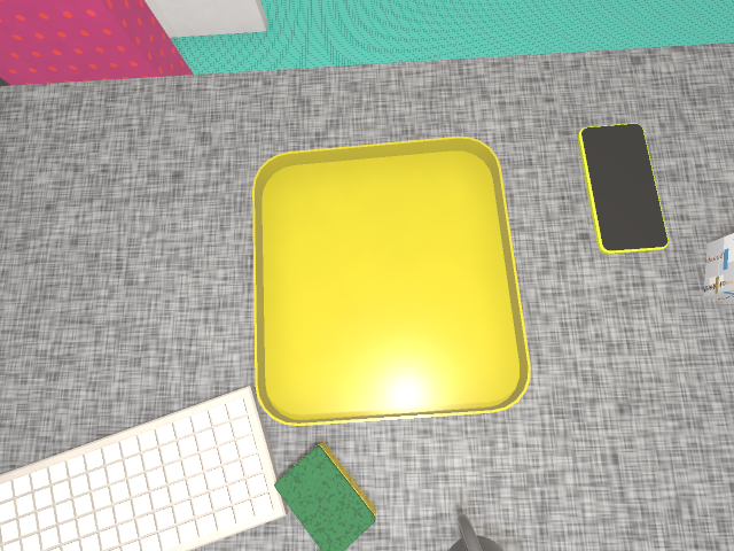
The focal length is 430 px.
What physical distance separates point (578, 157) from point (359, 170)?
25.2 centimetres

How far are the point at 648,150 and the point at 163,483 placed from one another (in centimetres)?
62.6

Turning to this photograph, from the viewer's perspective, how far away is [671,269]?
46.4 centimetres

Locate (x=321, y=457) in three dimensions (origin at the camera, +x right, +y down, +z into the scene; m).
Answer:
(-0.043, 0.174, 0.413)

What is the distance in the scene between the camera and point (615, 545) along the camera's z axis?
16.20 inches

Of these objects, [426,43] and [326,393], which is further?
[426,43]

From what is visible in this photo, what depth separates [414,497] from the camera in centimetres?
43.0

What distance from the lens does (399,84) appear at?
20.86 inches

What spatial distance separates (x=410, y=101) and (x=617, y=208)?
266 millimetres

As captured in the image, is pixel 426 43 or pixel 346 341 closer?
pixel 346 341

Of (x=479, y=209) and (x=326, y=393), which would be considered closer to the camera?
(x=326, y=393)

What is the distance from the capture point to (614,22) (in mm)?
1451

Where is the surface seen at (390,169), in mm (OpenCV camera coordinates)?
(27, -123, 503)

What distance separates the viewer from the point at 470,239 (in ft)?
1.57

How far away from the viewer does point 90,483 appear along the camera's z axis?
1.429 ft

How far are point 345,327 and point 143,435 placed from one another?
0.23m

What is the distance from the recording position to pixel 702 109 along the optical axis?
50.2cm
